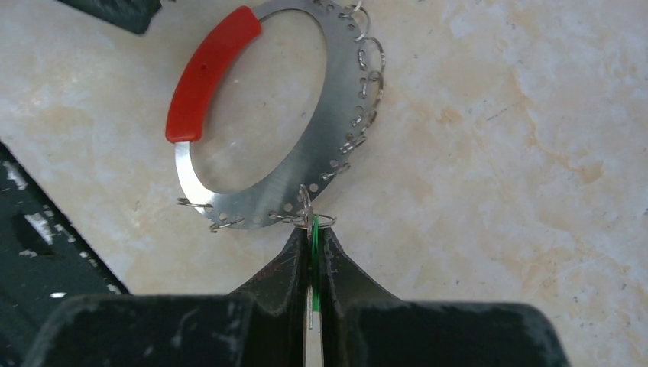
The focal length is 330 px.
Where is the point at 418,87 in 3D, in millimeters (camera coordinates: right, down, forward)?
(57, -59, 198)

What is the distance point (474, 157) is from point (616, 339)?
177mm

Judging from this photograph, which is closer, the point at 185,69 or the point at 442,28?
the point at 185,69

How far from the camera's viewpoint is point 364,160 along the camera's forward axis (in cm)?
19.6

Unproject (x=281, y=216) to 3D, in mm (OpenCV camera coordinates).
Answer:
(-23, 17, 181)

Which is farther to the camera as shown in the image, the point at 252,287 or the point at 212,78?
the point at 212,78

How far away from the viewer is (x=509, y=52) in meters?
0.21

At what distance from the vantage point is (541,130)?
21.5 centimetres

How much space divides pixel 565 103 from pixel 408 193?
125mm

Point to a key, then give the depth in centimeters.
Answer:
(313, 238), 12.2 centimeters

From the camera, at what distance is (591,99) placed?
22.0 cm

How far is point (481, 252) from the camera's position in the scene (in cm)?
21.3

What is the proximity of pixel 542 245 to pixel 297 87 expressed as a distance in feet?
0.63

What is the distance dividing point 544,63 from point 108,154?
0.876ft

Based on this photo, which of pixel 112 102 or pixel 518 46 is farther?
pixel 518 46

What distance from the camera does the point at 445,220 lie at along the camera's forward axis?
0.21 m

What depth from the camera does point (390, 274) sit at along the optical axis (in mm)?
203

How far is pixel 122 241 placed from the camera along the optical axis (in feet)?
0.58
